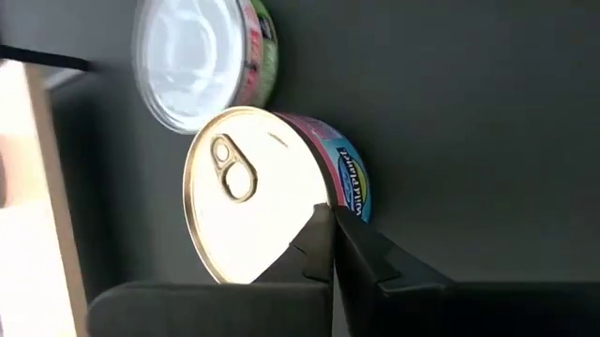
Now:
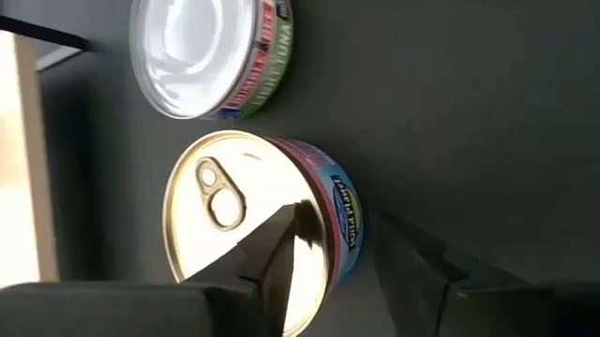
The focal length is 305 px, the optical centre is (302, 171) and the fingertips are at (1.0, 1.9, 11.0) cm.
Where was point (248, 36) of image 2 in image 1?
[240, 58]
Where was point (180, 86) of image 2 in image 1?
[182, 100]
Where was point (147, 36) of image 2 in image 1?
[149, 58]
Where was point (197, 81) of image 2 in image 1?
[198, 97]
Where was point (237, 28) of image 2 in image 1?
[229, 53]
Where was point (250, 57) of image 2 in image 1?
[243, 76]
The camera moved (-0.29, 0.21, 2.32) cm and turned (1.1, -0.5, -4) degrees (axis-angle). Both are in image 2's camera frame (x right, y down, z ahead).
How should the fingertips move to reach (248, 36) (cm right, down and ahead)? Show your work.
Match in image 1: (240, 58)
Lens distortion: small
Corrected for the turn = (240, 58) rotated by (-1.1, 0.5, 4) degrees = (251, 61)
Shift in y = 61 − 36 = 25 px
Pixels from centre = 61 − 171 = -110 px
Depth = (focal length × move down − pixels from centre × move ahead) / shift = (305 × 0.21 − (-110) × 2.32) / 25 = (64.05 − (-255.2)) / 25 = 319.25 / 25 = 12.8 cm
Right of the camera = (x − centre x) × depth / focal length = (248 − 302) × 12.8 / 305 = -2.3 cm
Down from the camera = (y − centre y) × depth / focal length = (36 − 171) × 12.8 / 305 = -5.7 cm
Offset = (right, down, depth) − fingertips = (-2.3, -5.7, 12.8) − (1.0, 1.9, 11.0) = (-3.3, -7.6, 1.8) cm
Would closing now pinch that exact spot? no
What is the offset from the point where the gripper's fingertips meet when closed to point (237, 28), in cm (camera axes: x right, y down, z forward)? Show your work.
Match in image 1: (229, 53)
Lens distortion: small
Corrected for the turn = (229, 53) rotated by (-1.1, 0.5, 4) degrees = (240, 55)
Shift in y = 55 − 28 = 27 px
Pixels from centre = 55 − 171 = -116 px
Depth = (focal length × move down − pixels from centre × move ahead) / shift = (305 × 0.21 − (-116) × 2.32) / 27 = (64.05 − (-269.12)) / 27 = 333.17 / 27 = 12.3 cm
Right of the camera = (x − centre x) × depth / focal length = (237 − 302) × 12.3 / 305 = -2.6 cm
Down from the camera = (y − centre y) × depth / focal length = (28 − 171) × 12.3 / 305 = -5.8 cm
Offset = (right, down, depth) − fingertips = (-2.6, -5.8, 12.3) − (1.0, 1.9, 11.0) = (-3.6, -7.7, 1.3) cm
Would closing now pinch that exact spot? no
